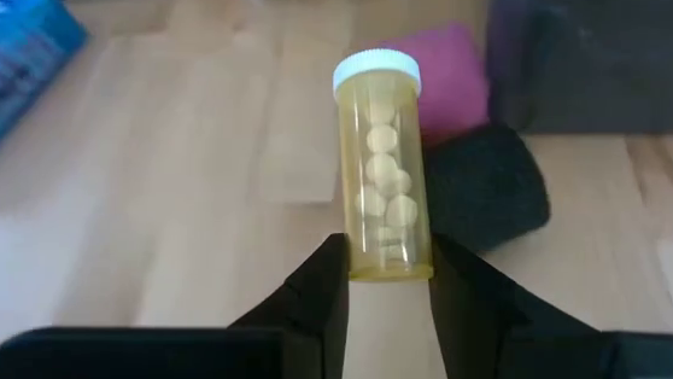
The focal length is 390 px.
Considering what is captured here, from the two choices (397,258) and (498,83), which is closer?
(397,258)

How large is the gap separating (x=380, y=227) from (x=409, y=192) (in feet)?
0.038

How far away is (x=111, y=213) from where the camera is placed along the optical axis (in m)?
0.235

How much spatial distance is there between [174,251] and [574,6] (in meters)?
0.219

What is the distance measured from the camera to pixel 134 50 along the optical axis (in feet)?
1.010

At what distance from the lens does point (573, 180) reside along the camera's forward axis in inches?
7.80

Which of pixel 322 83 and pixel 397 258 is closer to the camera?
pixel 397 258

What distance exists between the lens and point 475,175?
159 millimetres

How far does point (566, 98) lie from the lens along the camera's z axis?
0.600ft

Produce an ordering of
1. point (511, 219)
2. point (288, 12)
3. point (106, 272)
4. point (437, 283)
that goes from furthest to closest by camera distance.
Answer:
1. point (288, 12)
2. point (106, 272)
3. point (511, 219)
4. point (437, 283)

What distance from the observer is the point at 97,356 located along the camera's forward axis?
3.7 centimetres

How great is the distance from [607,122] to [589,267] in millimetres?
76

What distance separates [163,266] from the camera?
213 mm

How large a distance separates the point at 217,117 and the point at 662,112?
0.818ft

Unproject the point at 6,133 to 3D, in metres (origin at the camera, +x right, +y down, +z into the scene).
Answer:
(-0.238, -0.040, 0.283)

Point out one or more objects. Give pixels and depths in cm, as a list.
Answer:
- yellow pill bottle (380, 169): 9.8 cm
- pink roll (439, 71): 18.2 cm
- black roll (485, 192): 15.5 cm

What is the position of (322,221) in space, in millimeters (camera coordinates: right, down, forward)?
(-7, 17, 210)

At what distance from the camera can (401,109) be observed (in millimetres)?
103
